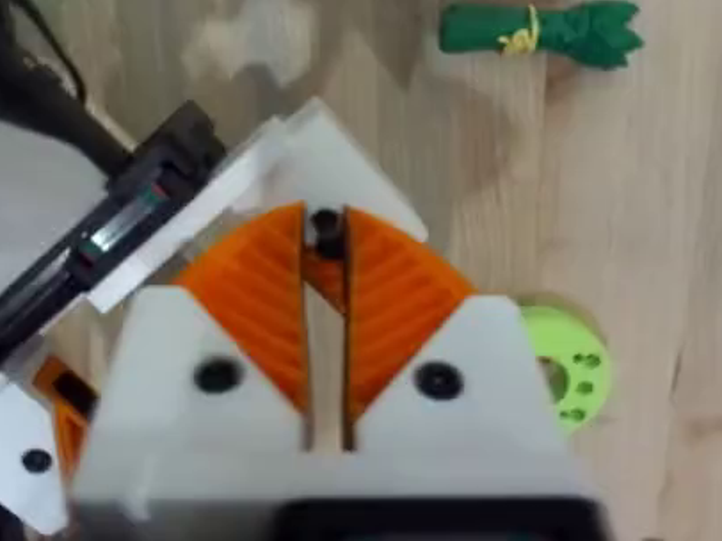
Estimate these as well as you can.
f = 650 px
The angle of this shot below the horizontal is 66°.
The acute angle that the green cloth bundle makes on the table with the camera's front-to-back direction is 85°.
